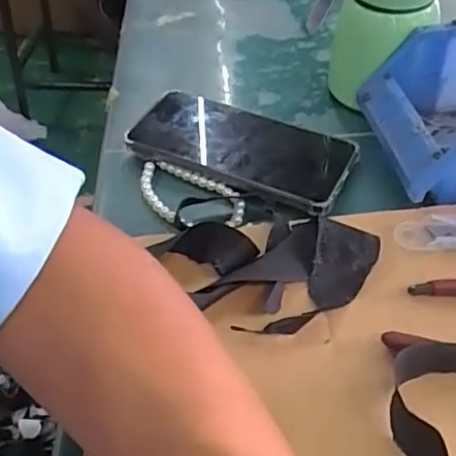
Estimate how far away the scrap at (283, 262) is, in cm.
34.7
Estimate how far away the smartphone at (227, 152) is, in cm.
42.7
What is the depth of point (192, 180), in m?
0.39
